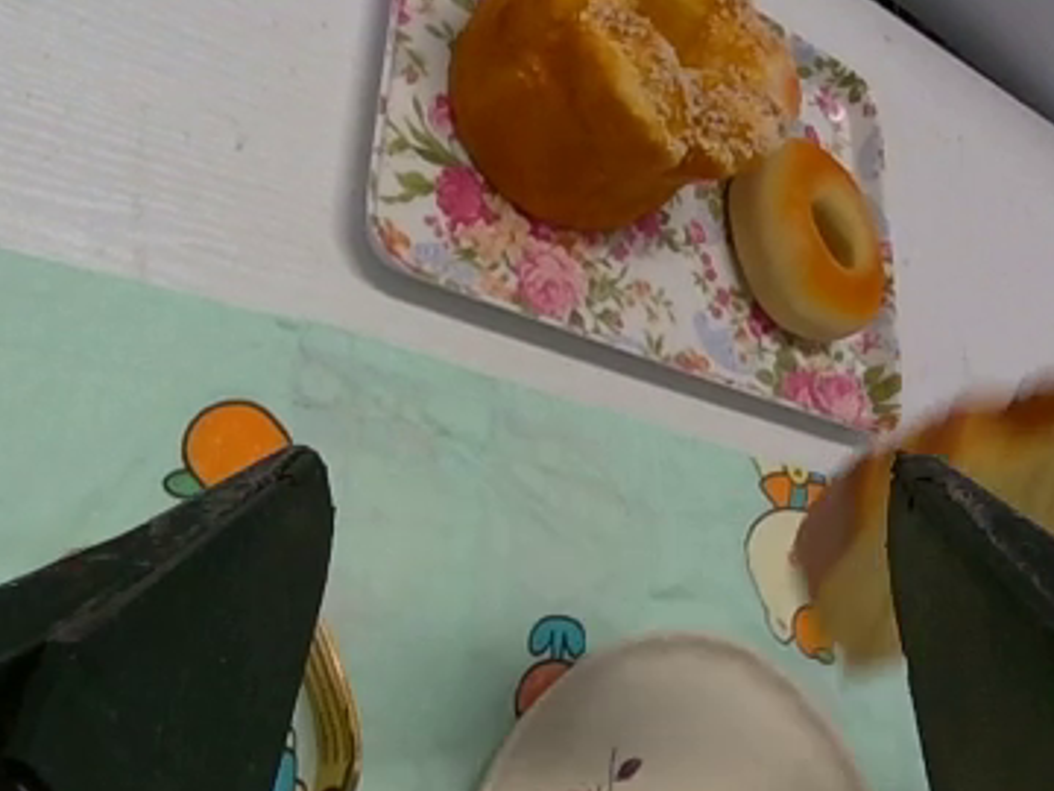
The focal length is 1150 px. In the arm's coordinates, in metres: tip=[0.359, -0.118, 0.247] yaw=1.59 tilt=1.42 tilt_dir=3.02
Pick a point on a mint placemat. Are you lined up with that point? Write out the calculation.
Mint placemat: pixel (19, 408)
Where the gripper would land if lowered vertically: (52, 706)
Error right in the image: about -0.027 m
Error up in the image: about 0.078 m
Image right, in the arm's axes = (cos(yaw), sin(yaw)) = (cos(1.59), sin(1.59)) = (-0.019, 1.000)
Image up, in the arm's axes = (-sin(yaw), cos(yaw)) = (-1.000, -0.019)
Move = error right * image right + error up * image up = -0.027 * (-0.019, 1.000) + 0.078 * (-1.000, -0.019) = (-0.077, -0.028) m
New position = tip + move = (0.359, -0.118) + (-0.077, -0.028) = (0.282, -0.146) m
Distance to move = sqrt((-0.077)^2 + (-0.028)^2) = 0.082 m
Lined up (within 0.02 m)? 0.082 >= 0.02, so no
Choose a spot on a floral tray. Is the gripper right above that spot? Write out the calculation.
Floral tray: pixel (651, 291)
Where the gripper would land if lowered vertically: (52, 706)
Error right in the image: about 0.199 m
Error up in the image: about 0.197 m
Image right, in the arm's axes = (cos(yaw), sin(yaw)) = (cos(1.59), sin(1.59)) = (-0.019, 1.000)
Image up, in the arm's axes = (-sin(yaw), cos(yaw)) = (-1.000, -0.019)
Move = error right * image right + error up * image up = 0.199 * (-0.019, 1.000) + 0.197 * (-1.000, -0.019) = (-0.201, 0.195) m
New position = tip + move = (0.359, -0.118) + (-0.201, 0.195) = (0.158, 0.077) m
Distance to move = sqrt((-0.201)^2 + 0.195^2) = 0.280 m
Lined up (within 0.02 m)? 0.280 >= 0.02, so no
